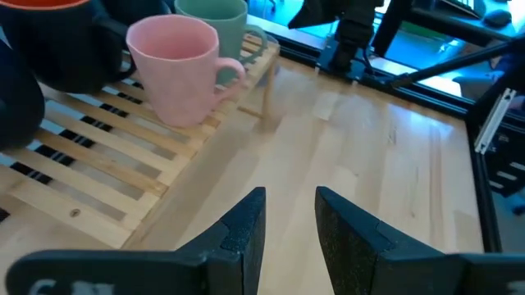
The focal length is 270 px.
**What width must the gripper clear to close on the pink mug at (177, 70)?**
94 mm

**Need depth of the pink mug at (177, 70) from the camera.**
248 mm

